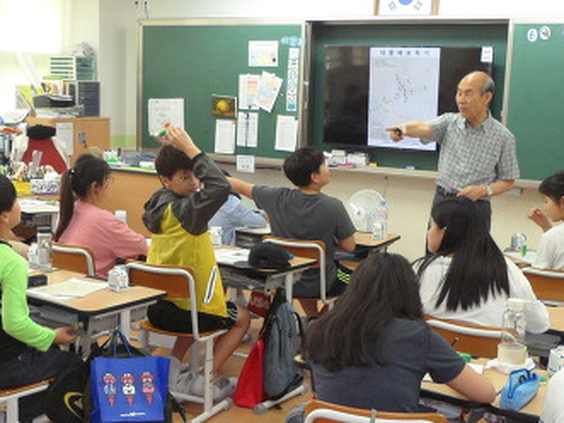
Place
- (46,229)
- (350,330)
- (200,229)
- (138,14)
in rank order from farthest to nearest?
(138,14) > (46,229) > (200,229) > (350,330)

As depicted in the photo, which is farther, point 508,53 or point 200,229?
point 508,53

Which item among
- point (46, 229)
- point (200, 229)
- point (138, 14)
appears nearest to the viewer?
point (200, 229)

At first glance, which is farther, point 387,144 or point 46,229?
point 387,144

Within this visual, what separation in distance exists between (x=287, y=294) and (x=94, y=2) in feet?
18.7

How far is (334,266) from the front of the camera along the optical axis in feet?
17.1

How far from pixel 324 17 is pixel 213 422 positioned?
16.0ft

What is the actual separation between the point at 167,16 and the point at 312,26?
1911 millimetres

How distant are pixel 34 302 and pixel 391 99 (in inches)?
194

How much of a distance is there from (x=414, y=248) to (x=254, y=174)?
1893 millimetres

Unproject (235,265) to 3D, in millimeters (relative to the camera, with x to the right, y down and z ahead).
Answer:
(-251, 294, 4544)

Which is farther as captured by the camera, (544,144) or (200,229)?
(544,144)

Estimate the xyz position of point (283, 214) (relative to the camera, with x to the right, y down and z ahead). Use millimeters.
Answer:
(10, 17, 5098)

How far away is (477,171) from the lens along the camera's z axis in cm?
505

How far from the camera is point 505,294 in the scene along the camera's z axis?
11.0 ft

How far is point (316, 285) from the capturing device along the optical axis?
16.7 feet

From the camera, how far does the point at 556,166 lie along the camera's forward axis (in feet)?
23.6

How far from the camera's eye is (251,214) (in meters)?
5.89

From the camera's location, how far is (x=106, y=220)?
4597mm

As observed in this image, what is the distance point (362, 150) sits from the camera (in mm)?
8175

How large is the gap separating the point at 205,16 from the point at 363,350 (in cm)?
706

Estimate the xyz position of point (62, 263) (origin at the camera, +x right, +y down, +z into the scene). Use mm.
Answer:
(-1181, 280, 4471)

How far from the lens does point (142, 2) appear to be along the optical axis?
9.53 m
